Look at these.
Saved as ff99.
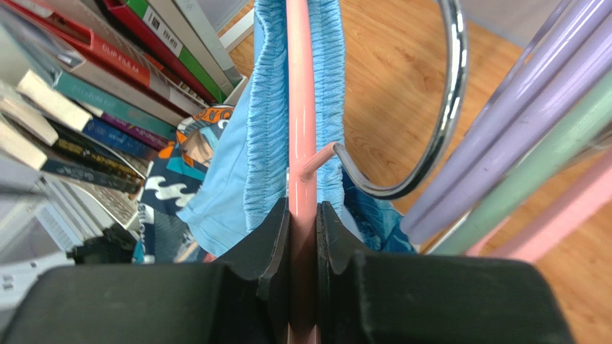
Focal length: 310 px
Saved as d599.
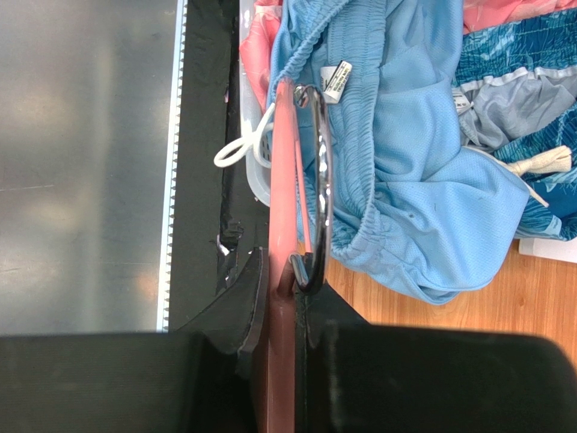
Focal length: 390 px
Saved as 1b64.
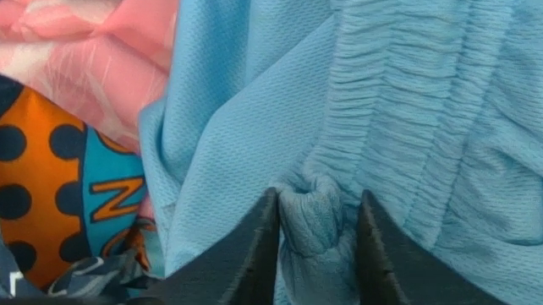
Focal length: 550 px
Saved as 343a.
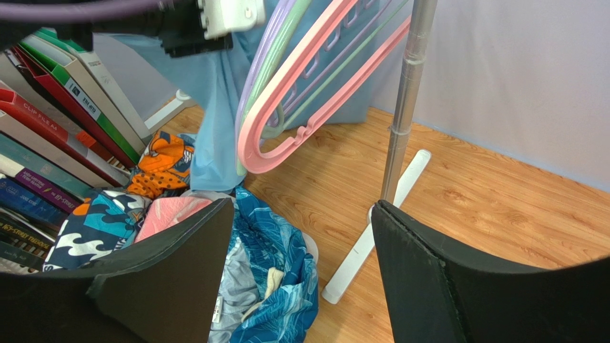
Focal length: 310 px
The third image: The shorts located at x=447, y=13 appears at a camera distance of 0.125 meters.
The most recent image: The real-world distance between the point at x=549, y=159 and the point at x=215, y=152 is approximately 0.661 meters.
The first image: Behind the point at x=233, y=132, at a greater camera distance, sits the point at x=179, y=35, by 0.169 meters.
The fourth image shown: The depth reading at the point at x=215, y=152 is 0.473 meters.
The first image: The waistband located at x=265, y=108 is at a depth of 0.153 meters.
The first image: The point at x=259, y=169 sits 0.153 meters from the camera.
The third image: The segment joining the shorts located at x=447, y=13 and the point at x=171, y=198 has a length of 0.112 meters.
